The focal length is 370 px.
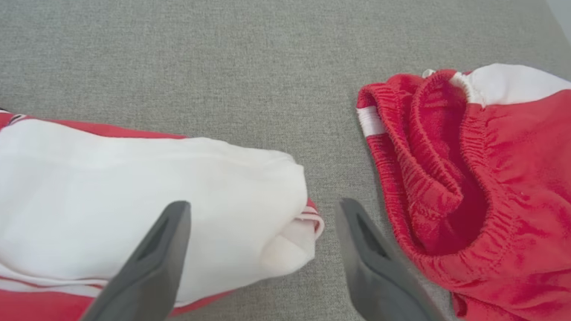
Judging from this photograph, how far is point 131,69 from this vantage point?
0.743ft

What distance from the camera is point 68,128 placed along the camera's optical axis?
157mm

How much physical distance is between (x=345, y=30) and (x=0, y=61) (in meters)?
0.224

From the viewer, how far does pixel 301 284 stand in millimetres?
180

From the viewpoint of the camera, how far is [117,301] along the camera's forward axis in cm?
6.9

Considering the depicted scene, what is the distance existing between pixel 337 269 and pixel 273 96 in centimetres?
11.2

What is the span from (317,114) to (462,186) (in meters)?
0.093

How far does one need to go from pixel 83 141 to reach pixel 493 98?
0.215m

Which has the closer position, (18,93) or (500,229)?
(500,229)

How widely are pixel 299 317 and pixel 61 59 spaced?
0.208 meters

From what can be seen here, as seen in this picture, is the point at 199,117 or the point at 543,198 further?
the point at 199,117

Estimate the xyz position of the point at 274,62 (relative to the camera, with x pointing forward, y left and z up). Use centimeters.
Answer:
(24.5, 0.7, 6.4)

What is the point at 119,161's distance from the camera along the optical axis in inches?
6.06

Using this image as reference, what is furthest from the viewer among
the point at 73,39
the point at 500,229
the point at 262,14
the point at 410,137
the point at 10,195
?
the point at 262,14

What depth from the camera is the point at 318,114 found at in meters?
0.228

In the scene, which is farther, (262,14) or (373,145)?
(262,14)

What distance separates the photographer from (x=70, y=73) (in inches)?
8.60

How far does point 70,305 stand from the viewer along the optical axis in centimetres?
14.2

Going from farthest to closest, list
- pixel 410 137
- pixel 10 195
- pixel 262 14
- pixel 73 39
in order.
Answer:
pixel 262 14 → pixel 73 39 → pixel 410 137 → pixel 10 195

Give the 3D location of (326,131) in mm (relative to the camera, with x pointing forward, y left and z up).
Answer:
(223, -25, 17)

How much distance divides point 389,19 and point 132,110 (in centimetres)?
19.6

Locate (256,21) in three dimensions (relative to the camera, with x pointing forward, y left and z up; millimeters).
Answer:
(263, 20, 96)

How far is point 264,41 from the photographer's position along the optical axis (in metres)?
0.253
